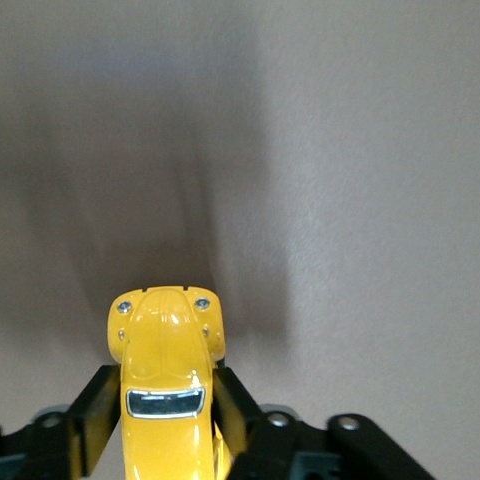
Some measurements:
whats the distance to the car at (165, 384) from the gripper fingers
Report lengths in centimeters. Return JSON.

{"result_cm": 3.4}

